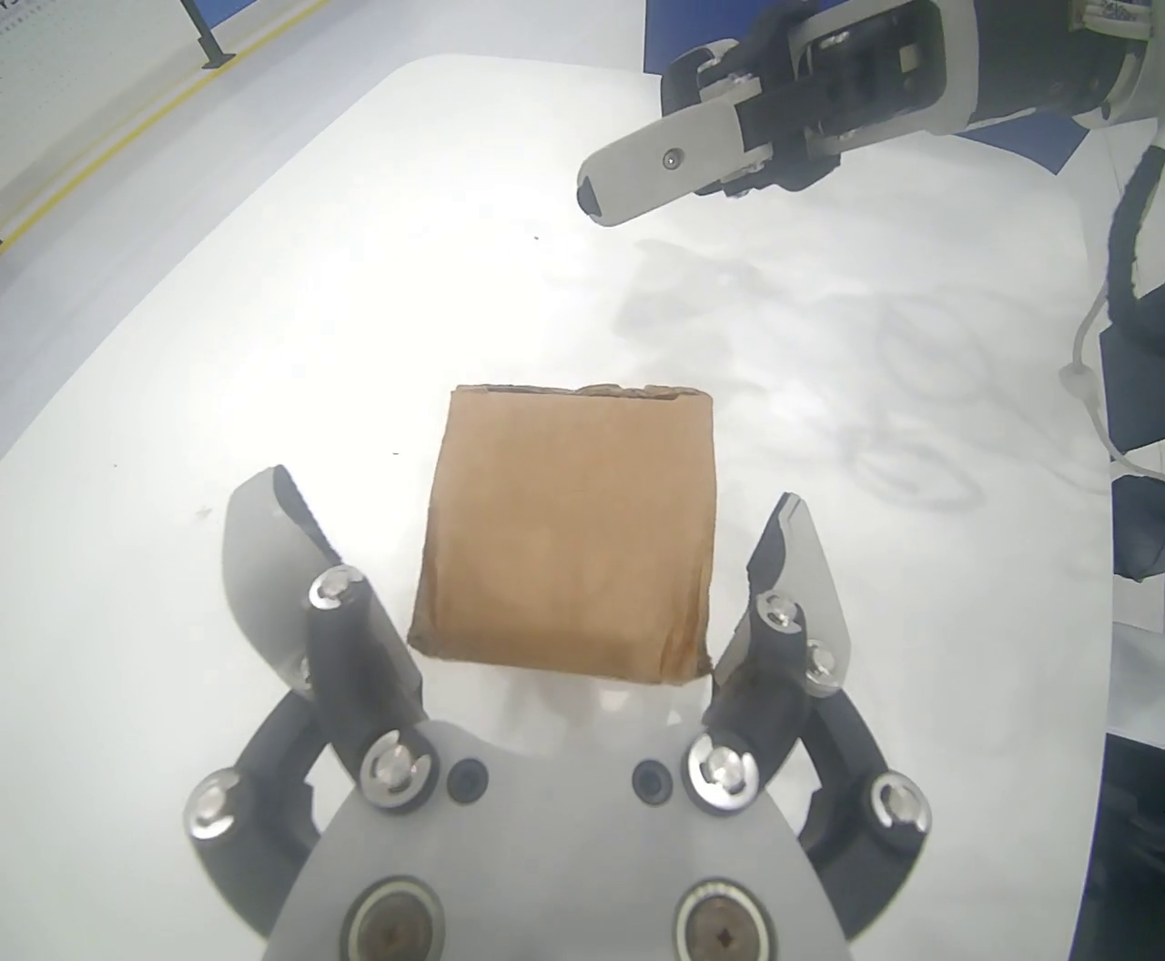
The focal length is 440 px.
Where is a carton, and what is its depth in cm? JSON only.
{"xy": [569, 537], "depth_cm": 11.8}
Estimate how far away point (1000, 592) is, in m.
0.174
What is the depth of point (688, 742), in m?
0.063
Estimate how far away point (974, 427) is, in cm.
20.5
